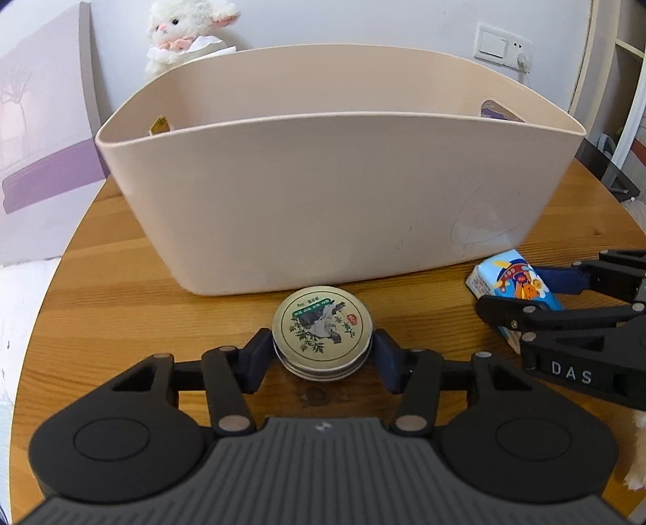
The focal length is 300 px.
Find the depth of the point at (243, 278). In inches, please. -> 6.5
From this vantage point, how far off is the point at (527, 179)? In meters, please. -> 0.134
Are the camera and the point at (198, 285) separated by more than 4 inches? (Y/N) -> Y
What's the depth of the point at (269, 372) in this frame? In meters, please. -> 0.155
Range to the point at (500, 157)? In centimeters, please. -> 11.8
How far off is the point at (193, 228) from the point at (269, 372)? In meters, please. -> 0.085
